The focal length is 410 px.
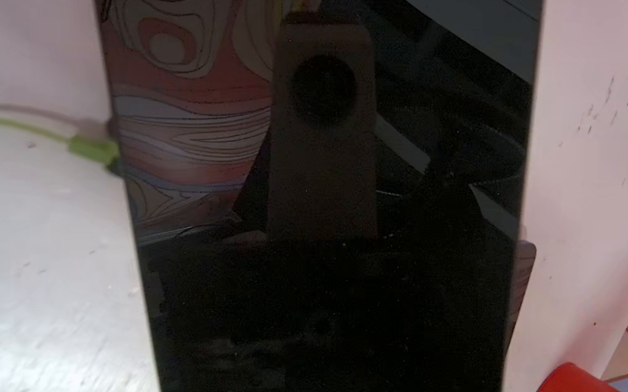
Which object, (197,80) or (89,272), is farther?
(89,272)

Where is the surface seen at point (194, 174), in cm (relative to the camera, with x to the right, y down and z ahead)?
(-2.2, -0.4, 7.8)

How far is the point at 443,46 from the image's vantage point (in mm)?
73

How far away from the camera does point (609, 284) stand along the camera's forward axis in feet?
1.329

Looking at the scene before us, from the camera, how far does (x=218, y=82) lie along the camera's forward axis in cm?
7.5

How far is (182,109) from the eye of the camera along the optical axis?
0.076 meters

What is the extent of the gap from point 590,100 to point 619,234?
0.542ft

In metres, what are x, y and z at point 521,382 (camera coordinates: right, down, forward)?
(0.187, 0.158, 0.354)

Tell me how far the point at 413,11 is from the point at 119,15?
50mm

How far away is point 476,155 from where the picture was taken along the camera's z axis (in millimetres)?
78

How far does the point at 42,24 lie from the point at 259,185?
8.8 centimetres

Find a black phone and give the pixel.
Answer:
(322, 185)

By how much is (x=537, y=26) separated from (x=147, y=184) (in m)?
0.075

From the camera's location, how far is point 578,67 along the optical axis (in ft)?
0.899

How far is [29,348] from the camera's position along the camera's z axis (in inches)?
5.43

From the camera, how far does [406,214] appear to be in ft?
0.260

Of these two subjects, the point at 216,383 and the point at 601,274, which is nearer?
the point at 216,383

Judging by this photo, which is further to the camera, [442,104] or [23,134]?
[23,134]
